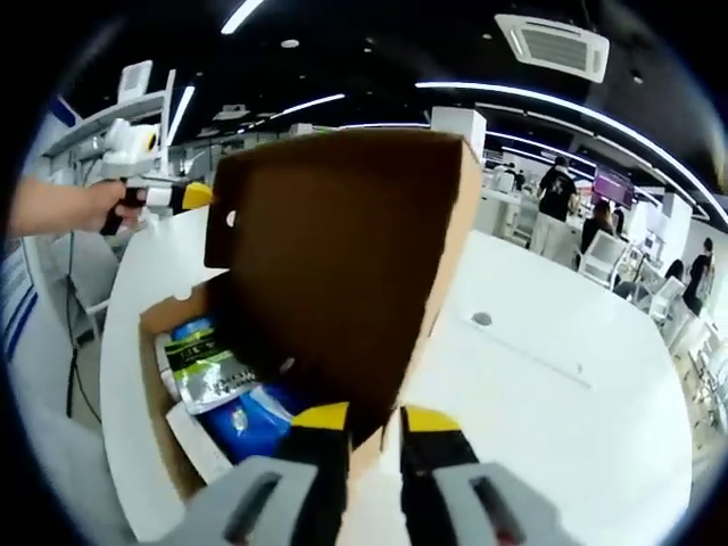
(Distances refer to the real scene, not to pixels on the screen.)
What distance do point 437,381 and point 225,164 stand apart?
1.258 feet

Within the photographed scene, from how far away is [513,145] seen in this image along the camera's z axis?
15.632 ft

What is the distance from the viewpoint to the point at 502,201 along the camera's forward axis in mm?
2582

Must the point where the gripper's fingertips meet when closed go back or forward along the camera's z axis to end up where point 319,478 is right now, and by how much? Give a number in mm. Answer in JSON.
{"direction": "back", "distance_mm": 75}

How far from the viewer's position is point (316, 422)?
87 millimetres

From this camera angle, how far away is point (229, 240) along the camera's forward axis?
0.28 m

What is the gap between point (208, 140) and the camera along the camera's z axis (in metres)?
4.18

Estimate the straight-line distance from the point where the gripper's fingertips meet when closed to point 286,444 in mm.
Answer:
73

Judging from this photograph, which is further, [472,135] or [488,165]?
[488,165]

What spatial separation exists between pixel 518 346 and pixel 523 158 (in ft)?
22.59

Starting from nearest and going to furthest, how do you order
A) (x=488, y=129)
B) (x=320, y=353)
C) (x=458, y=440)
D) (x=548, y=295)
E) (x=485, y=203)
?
(x=458, y=440)
(x=320, y=353)
(x=548, y=295)
(x=485, y=203)
(x=488, y=129)

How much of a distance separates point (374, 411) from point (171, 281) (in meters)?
0.57

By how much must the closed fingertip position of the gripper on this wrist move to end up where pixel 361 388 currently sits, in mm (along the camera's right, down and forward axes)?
(-21, 17, 45)

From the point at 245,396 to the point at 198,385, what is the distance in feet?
0.18

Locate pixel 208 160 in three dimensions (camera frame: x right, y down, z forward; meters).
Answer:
(-4.332, -3.456, 4.438)

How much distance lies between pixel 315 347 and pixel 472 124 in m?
5.83

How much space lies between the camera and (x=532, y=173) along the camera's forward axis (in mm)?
4761

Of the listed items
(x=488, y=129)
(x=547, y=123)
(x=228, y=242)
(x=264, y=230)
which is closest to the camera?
(x=264, y=230)

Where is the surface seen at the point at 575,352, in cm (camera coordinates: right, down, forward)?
(37.2, 11.0, 31.9)

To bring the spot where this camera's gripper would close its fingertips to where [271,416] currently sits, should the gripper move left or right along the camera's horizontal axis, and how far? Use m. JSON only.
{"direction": "left", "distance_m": 0.087}

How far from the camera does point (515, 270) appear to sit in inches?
23.51

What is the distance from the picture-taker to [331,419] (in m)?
0.09

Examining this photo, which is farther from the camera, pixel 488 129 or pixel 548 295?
pixel 488 129

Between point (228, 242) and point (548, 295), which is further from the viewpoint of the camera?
point (548, 295)

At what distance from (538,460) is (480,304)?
0.31m

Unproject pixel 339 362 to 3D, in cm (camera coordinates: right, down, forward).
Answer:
(-2.8, 5.5, 18.3)

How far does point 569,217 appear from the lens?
203.2 cm
